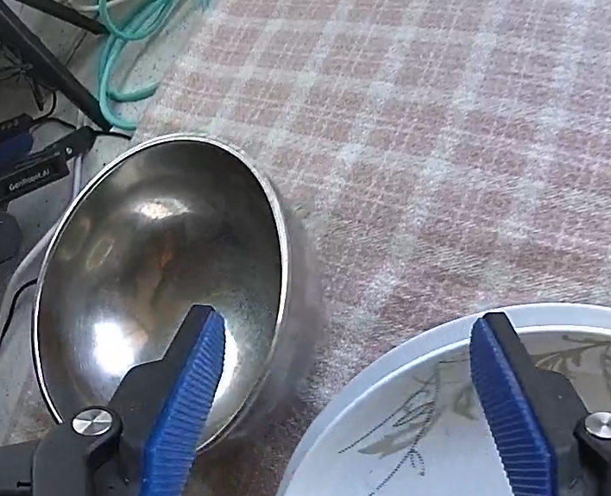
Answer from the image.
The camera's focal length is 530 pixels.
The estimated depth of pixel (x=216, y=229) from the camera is 24.1 cm.
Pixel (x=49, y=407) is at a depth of 20.9 cm.
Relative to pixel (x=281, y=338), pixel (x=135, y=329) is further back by 7.5 cm.
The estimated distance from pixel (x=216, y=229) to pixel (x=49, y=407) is 11.3 cm.
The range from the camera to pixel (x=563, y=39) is 23.0 cm.
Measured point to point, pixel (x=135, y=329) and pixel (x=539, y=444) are 21.1 cm apart.
